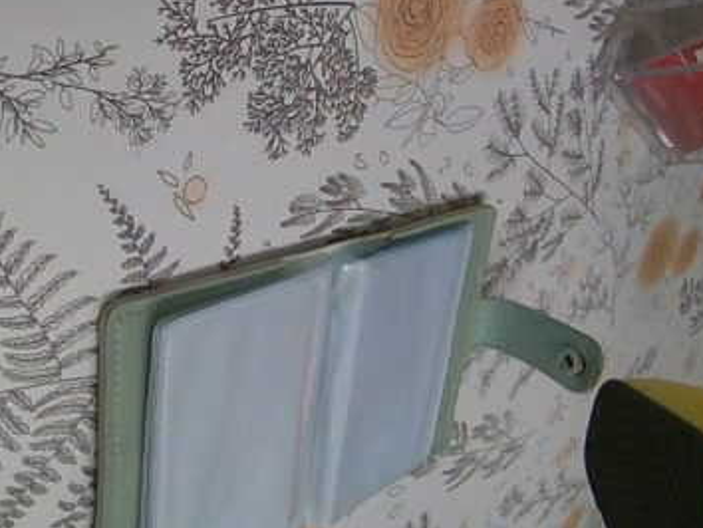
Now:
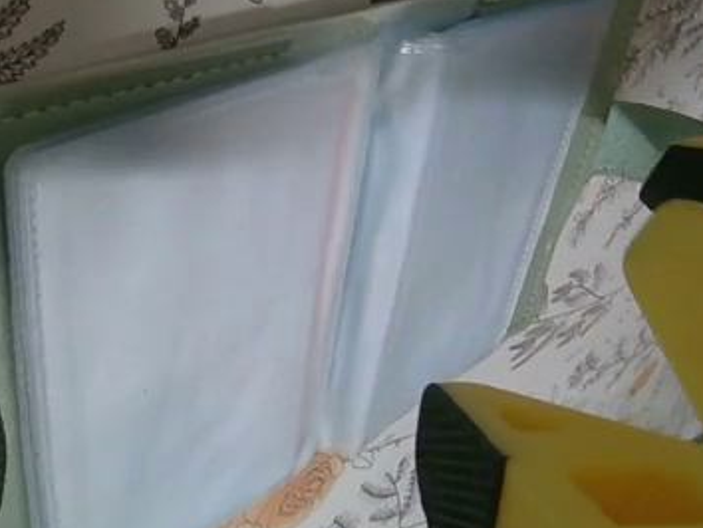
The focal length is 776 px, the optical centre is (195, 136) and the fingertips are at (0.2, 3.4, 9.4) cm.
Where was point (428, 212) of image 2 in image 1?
[366, 361]
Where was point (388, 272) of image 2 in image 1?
[342, 399]
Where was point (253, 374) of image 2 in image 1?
[264, 457]
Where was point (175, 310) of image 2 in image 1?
[224, 412]
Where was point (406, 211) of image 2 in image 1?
[350, 361]
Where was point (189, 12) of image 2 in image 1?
[235, 252]
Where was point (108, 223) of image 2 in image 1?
[195, 360]
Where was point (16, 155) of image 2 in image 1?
[159, 323]
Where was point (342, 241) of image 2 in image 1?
[314, 377]
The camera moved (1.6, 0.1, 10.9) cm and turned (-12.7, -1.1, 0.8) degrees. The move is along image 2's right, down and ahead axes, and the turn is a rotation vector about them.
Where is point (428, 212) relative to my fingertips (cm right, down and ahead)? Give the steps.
Match in image 1: (366, 361)
Lens distortion: small
Without the rotation = (366, 361) rotated by (12.7, 1.1, -0.8) degrees = (377, 181)
Disparity in x = 377 - 428 = -51 px
Pixels from centre = 377 - 195 = 182 px
Depth = (focal length * move right - pixels from centre * move ahead) / disparity = (776 * 1.6 - 182 * 10.9) / (-51) = (1241.6 - 1983.8) / (-51) = -742.2 / (-51) = 14.6 cm
Right of the camera = (x - centre x) * depth / focal length = (428 - 195) * 14.6 / 776 = 4.4 cm
Down from the camera = (y - centre y) * depth / focal length = (212 - 136) * 14.6 / 776 = 1.4 cm
From the fingertips = (right, down, depth) - fingertips = (4.4, 1.4, 14.6) - (0.2, 3.4, 9.4) = (4.2, -2.0, 5.2) cm
Between the fingers? no
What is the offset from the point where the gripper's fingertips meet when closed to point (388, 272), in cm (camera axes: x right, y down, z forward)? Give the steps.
Match in image 1: (342, 399)
Lens distortion: small
Without the rotation = (342, 399) rotated by (12.7, 1.1, -0.8) degrees = (353, 216)
Disparity in y = 216 - 272 = -56 px
Pixels from centre = 216 - 136 = 80 px
Depth = (focal length * move down - pixels from centre * move ahead) / disparity = (776 * 0.1 - 80 * 10.9) / (-56) = (77.6 - 872) / (-56) = -794.4 / (-56) = 14.2 cm
Right of the camera = (x - centre x) * depth / focal length = (388 - 195) * 14.2 / 776 = 3.5 cm
Down from the camera = (y - centre y) * depth / focal length = (272 - 136) * 14.2 / 776 = 2.5 cm
From the fingertips = (right, down, depth) - fingertips = (3.5, 2.5, 14.2) - (0.2, 3.4, 9.4) = (3.3, -0.9, 4.8) cm
Between the fingers? no
